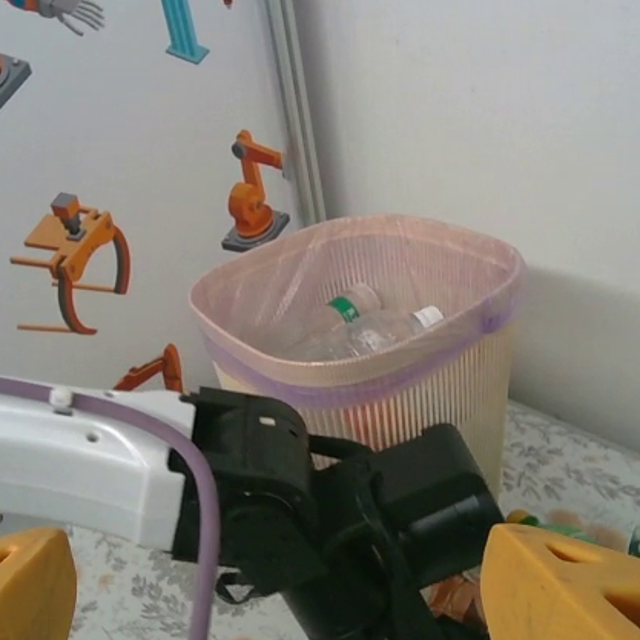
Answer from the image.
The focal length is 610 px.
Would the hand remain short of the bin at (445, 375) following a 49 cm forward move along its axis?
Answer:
No.
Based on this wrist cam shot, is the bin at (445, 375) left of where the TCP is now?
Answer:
No.
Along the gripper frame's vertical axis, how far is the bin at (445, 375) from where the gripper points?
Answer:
14.7 cm down.
